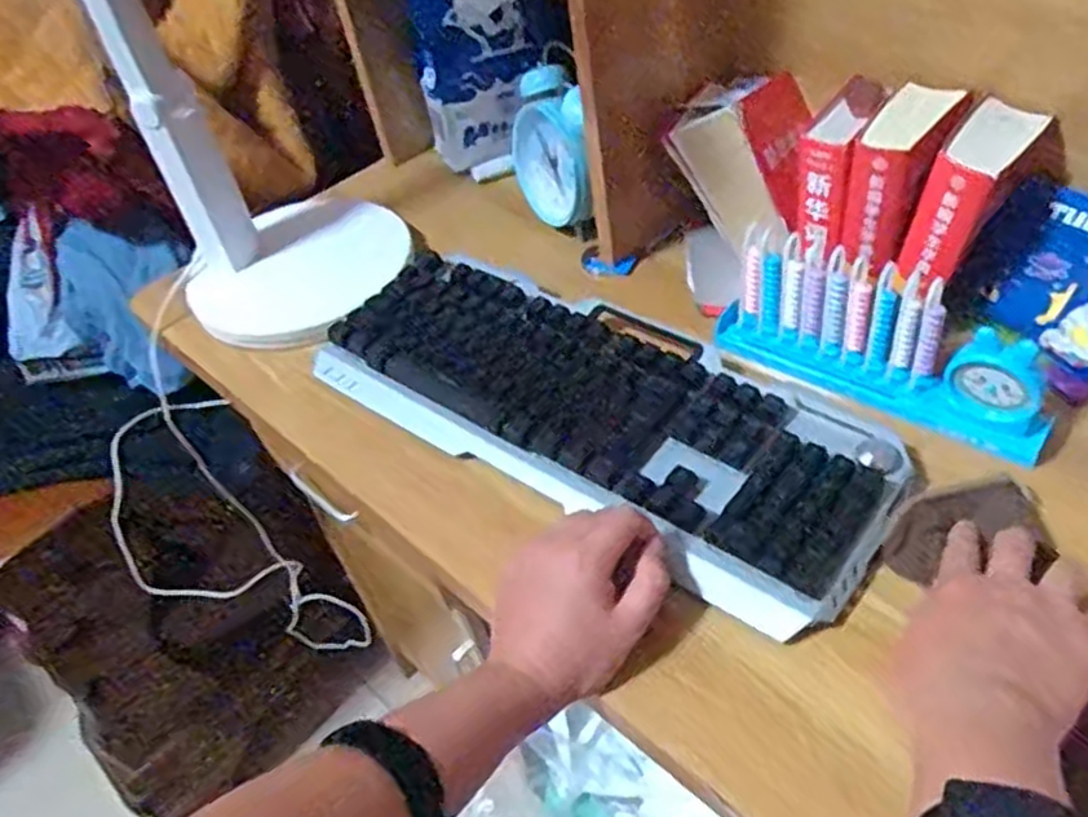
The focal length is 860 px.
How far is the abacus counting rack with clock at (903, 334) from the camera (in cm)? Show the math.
Endpoints: (726, 310), (1054, 433)
True span ≈ 24.2 cm
Span in pixels = √((1054 − 726)² + (433 − 310)²) = 350 px
Depth = focal length × true span / span in pixels = 860 × 24.2 / 350 = 59.5 cm
